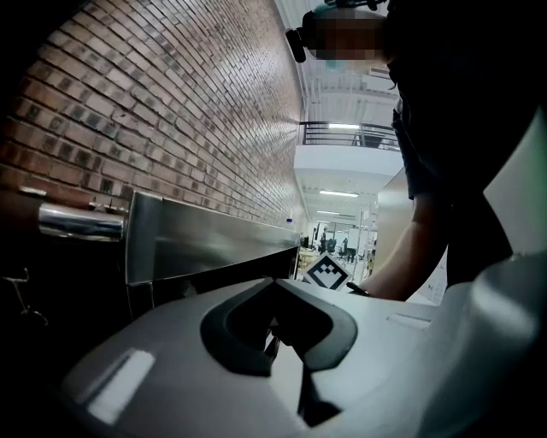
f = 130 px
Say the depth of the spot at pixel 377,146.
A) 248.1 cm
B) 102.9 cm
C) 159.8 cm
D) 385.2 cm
A)
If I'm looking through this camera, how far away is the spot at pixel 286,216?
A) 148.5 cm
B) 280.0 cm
B)
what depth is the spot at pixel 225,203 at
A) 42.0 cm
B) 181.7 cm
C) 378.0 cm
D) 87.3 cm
D)
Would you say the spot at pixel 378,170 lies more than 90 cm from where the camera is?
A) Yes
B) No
A)
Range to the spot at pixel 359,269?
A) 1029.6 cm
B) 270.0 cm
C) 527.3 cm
B)
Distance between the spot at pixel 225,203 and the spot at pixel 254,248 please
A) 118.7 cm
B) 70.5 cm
B)
